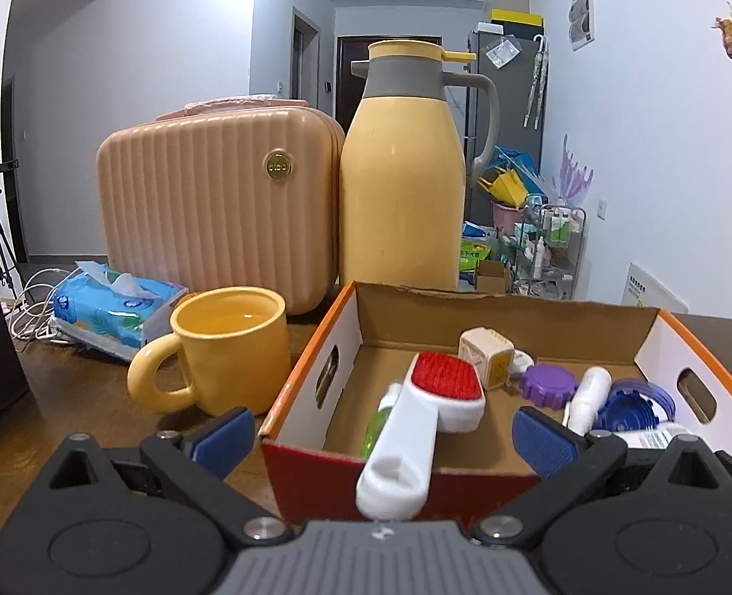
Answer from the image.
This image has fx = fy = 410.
how much further is the small cream cube at (487, 356) than the white brush at (430, 410) from the cam
No need to be exact. About 11 cm.
What margin of depth does the purple toothed cap at (546, 382) have over the open cardboard box at (309, 376)? No need to be exact. About 6 cm.
How far back is the blue tissue pack at (114, 306) relative to the yellow mug at (229, 350), as seen by the camera? No need to be exact. About 7 cm.
how far away is the white tube at (590, 398) from the camera in this shot
No need to be exact. About 28 cm.
How far away does the ribbed peach-coloured case at (212, 209) sit from the point where this was shot? No need to be exact. About 41 cm.
which one closer to camera, the surface at (57, 258) or the tall yellow thermos jug at (402, 177)? The tall yellow thermos jug at (402, 177).
How far is the blue ribbed lid at (629, 404) from where the picture was taken? No need to be exact. About 25 cm.
How far is the surface at (438, 405) from me, looking through this camera? No need to be exact. About 23 cm.
